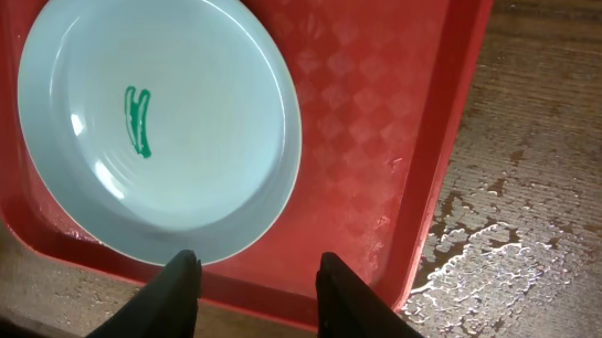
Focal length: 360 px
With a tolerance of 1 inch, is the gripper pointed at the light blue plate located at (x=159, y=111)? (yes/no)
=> no
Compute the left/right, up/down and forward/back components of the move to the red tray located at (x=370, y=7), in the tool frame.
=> right by 2.4 inches, up by 2.2 inches and forward by 5.0 inches
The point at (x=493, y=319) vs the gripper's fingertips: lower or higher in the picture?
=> lower
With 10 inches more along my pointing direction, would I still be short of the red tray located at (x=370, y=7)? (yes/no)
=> no
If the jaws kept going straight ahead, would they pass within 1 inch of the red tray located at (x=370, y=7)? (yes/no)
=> no
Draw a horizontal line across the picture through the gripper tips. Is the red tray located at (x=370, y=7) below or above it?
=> above
